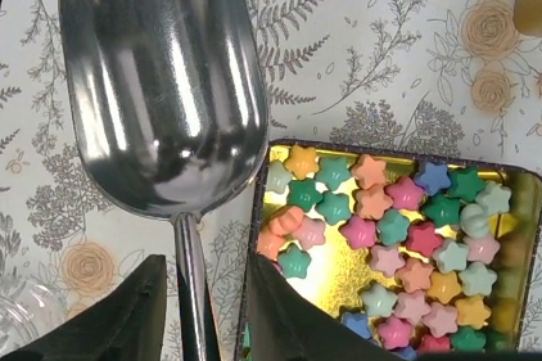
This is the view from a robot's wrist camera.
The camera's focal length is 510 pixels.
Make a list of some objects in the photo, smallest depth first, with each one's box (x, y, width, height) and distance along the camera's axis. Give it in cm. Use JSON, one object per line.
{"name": "star-shaped candy", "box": [475, 181, 36, 35], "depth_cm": 32.7}
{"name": "star-shaped candy", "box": [448, 166, 37, 36], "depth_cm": 32.8}
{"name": "star-shaped candy", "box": [414, 162, 37, 33], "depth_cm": 33.0}
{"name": "star-shaped candy", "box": [464, 234, 37, 31], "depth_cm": 33.3}
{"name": "star-shaped candy", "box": [352, 154, 35, 35], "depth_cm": 33.3}
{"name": "star-shaped candy", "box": [354, 184, 38, 36], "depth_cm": 33.3}
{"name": "star-shaped candy", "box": [459, 262, 38, 35], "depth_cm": 33.4}
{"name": "star-shaped candy", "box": [370, 245, 35, 32], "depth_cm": 33.5}
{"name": "star-shaped candy", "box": [396, 257, 38, 36], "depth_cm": 33.5}
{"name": "star-shaped candy", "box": [423, 302, 34, 35], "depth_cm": 33.6}
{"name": "star-shaped candy", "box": [394, 290, 36, 36], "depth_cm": 33.7}
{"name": "star-shaped candy", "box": [284, 144, 36, 36], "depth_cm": 33.7}
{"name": "star-shaped candy", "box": [315, 157, 37, 34], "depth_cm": 33.8}
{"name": "star-shaped candy", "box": [316, 191, 35, 34], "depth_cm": 33.9}
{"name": "star-shaped candy", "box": [286, 179, 36, 34], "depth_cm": 34.0}
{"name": "star-shaped candy", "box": [292, 216, 34, 35], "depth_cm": 34.0}
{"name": "star-shaped candy", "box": [360, 283, 37, 34], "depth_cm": 34.2}
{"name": "star-shaped candy", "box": [376, 317, 36, 32], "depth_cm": 34.3}
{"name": "star-shaped candy", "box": [277, 244, 35, 35], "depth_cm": 34.4}

